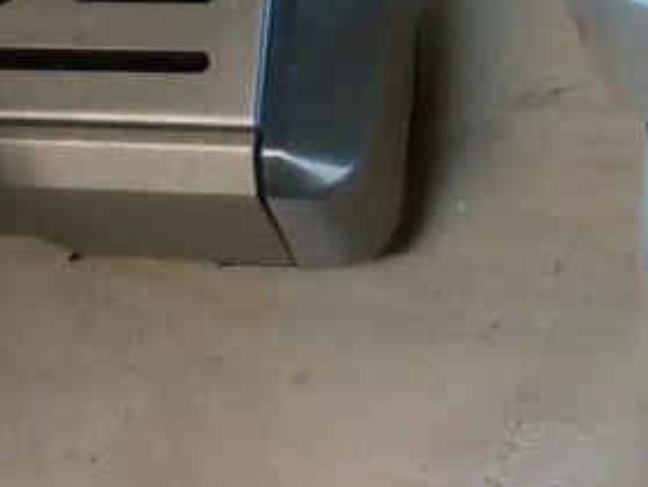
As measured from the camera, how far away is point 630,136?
1.154 ft

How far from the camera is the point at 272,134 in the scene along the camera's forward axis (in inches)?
12.49

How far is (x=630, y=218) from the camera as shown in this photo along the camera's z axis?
34.8 cm

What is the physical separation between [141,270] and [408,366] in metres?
0.076

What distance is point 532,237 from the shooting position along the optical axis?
1.162 ft

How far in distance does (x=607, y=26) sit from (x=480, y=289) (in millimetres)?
92

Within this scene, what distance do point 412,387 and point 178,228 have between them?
69 mm

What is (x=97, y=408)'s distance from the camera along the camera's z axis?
37.8 cm

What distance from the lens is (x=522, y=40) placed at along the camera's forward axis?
36.4 cm

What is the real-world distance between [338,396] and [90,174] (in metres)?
0.083

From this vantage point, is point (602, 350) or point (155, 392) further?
point (155, 392)

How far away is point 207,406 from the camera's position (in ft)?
1.213

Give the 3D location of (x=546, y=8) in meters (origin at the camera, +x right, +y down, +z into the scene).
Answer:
(0.057, -0.060, 0.364)

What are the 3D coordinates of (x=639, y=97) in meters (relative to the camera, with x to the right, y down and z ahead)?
(0.072, -0.034, 0.324)

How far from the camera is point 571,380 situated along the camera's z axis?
34.4cm

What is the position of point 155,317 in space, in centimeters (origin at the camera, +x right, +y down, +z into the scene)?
(-4.3, 1.9, 37.8)

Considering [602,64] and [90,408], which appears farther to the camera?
[90,408]

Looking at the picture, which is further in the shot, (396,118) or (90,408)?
(90,408)

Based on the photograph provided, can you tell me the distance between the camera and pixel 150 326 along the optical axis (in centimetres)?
37.8

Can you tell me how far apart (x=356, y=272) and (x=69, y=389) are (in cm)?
8.1

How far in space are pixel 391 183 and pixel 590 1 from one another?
78mm
